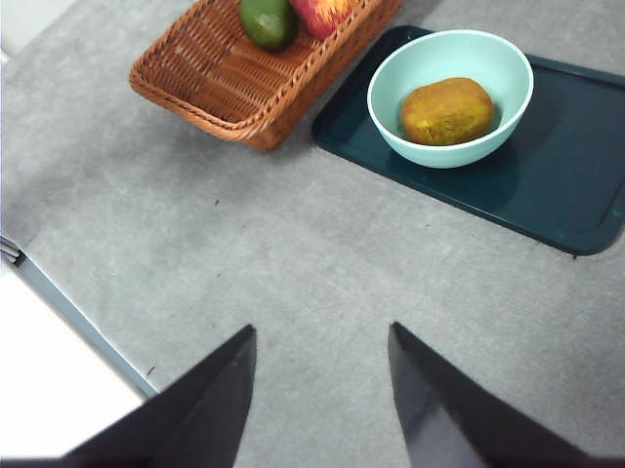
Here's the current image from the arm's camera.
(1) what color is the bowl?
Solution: Light teal
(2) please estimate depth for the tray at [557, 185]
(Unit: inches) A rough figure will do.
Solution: 13 inches
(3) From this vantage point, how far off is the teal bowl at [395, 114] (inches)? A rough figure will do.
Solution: 15 inches
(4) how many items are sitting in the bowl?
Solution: There is one item in the bowl.
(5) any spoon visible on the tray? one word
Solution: No
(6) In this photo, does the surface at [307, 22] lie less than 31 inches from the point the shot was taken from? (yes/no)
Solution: yes
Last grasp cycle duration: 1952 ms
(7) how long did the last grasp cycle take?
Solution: 1952 ms
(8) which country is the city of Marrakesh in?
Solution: Morocco
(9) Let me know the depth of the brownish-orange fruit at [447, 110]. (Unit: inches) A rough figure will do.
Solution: 13 inches
